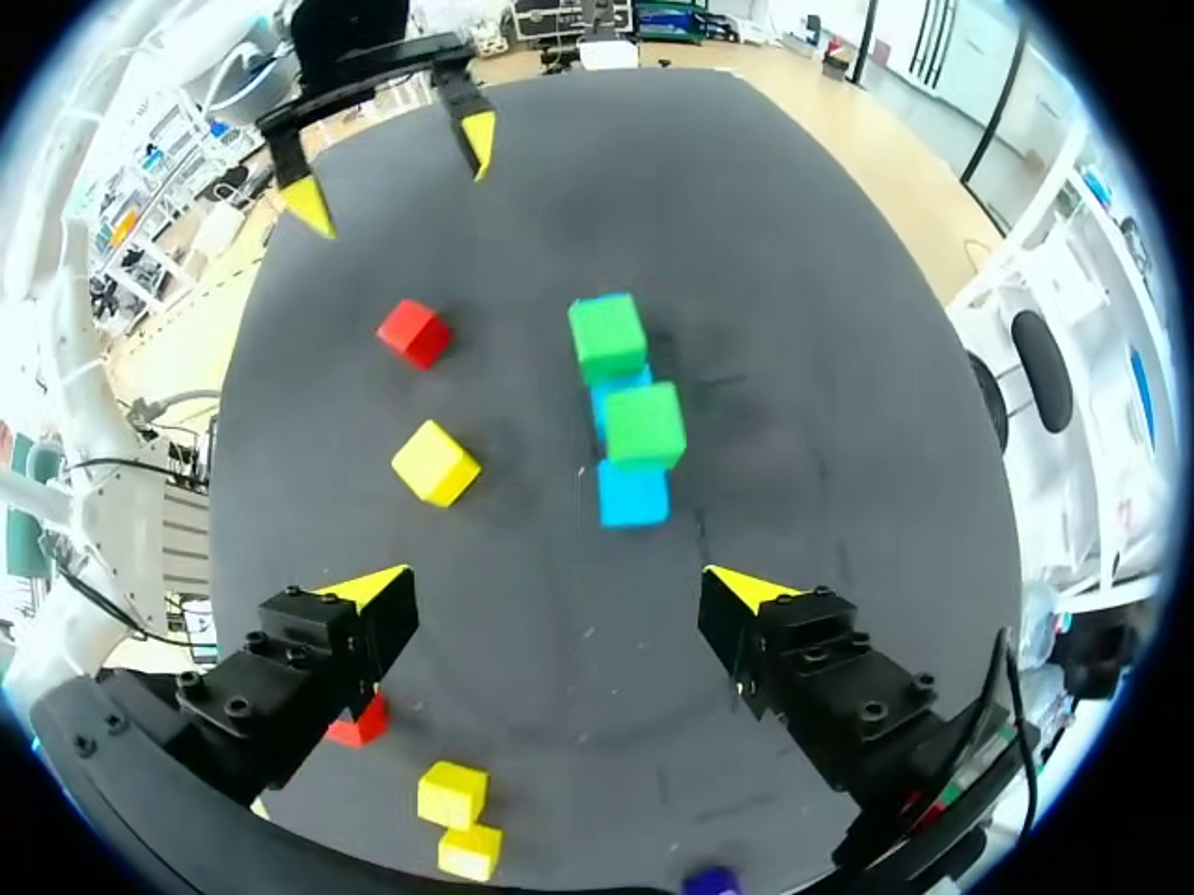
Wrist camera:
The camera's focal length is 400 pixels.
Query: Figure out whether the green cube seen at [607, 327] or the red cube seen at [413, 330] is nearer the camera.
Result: The closer one is the green cube.
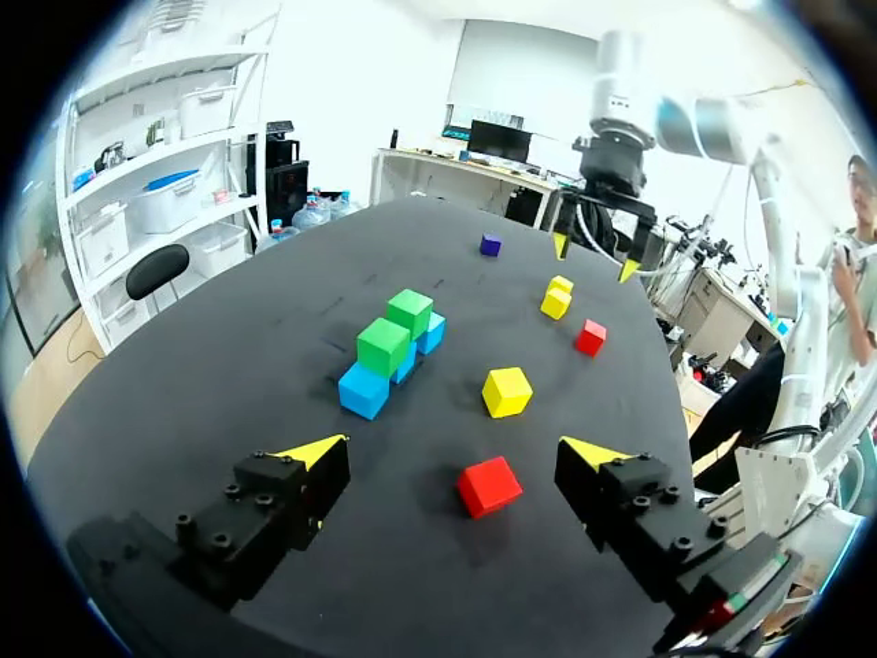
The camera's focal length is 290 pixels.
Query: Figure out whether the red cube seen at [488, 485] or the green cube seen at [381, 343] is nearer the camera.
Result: The closer one is the red cube.
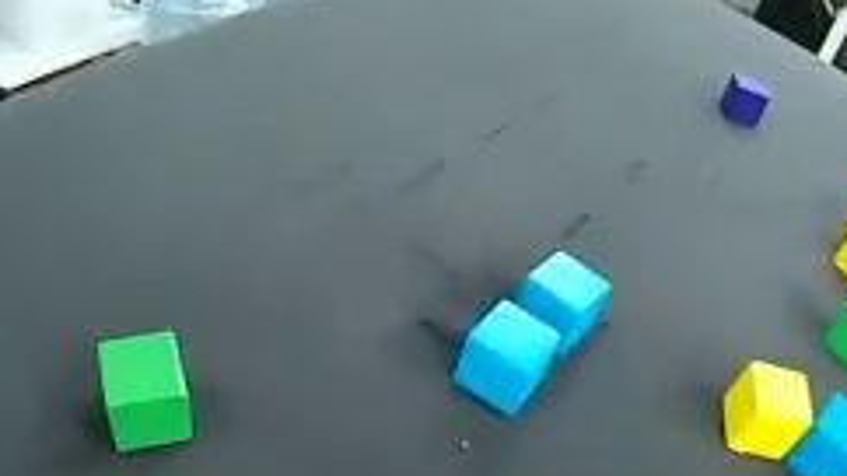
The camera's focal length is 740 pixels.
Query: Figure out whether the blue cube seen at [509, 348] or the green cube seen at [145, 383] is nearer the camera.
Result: The closer one is the green cube.
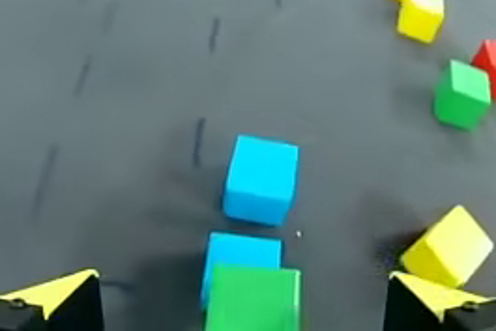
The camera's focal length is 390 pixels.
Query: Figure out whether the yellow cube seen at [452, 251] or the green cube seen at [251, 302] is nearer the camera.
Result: The closer one is the green cube.
